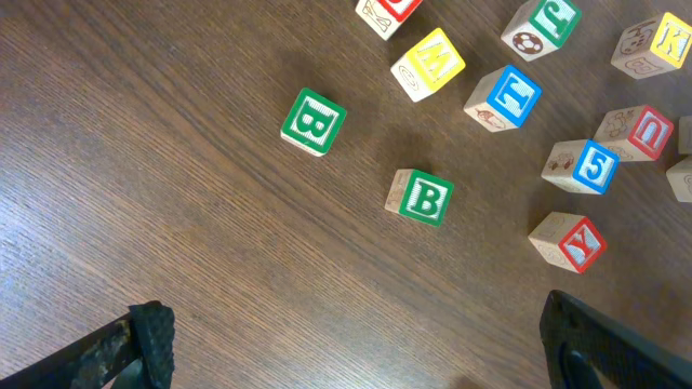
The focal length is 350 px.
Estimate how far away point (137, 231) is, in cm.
22.0
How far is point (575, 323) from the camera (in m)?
0.08
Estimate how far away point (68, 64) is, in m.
0.21
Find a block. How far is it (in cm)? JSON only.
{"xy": [430, 64], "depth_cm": 21.6}
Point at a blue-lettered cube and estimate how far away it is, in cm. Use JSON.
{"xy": [580, 169], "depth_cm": 23.8}
